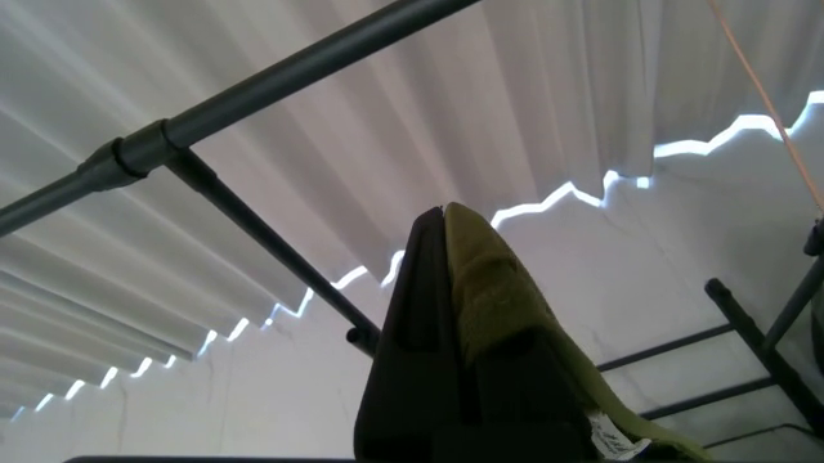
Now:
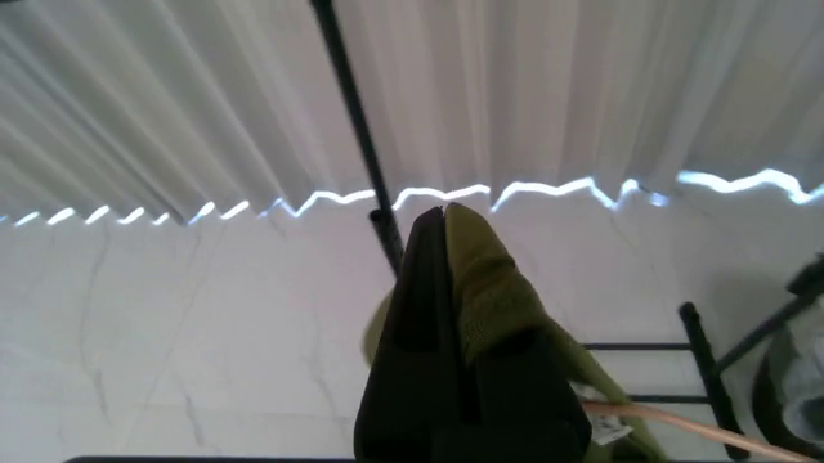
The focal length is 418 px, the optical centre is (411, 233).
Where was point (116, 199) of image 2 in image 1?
[120, 358]
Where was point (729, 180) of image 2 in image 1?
[706, 140]
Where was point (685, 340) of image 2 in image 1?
[724, 320]
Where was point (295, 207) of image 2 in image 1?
[294, 308]
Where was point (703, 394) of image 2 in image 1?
[766, 374]
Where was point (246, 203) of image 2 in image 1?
[246, 320]
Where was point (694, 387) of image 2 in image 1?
[753, 370]
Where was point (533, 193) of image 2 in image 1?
[519, 216]
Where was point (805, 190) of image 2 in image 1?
[785, 125]
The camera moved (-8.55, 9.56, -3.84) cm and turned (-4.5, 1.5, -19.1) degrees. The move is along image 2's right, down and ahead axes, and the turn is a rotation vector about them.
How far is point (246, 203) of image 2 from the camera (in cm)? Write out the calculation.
In image 1: (246, 320)
Lens distortion: small
Without the rotation = (246, 320) rotated by (4.5, -1.5, 19.1) degrees = (221, 227)
Disparity in x = 221 - 246 = -25 px
Pixels from centre = 221 - 411 = -190 px
Depth = (focal length * move right - pixels from centre * move ahead) / disparity = (418 * (-8.55) - (-190) * (-3.84)) / (-25) = (-3573.9 - 729.6) / (-25) = -4303.5 / (-25) = 172.1 cm
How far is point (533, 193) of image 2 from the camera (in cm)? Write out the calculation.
In image 1: (519, 216)
Lens distortion: small
Without the rotation = (519, 216) rotated by (4.5, -1.5, 19.1) degrees = (513, 218)
Disparity in y = 218 - 193 = 25 px
Pixels from centre = 218 - 233 = -15 px
Depth = (focal length * move down - pixels from centre * move ahead) / disparity = (418 * 9.56 - (-15) * (-3.84)) / 25 = (3996.08 - 57.6) / 25 = 3938.48 / 25 = 157.5 cm
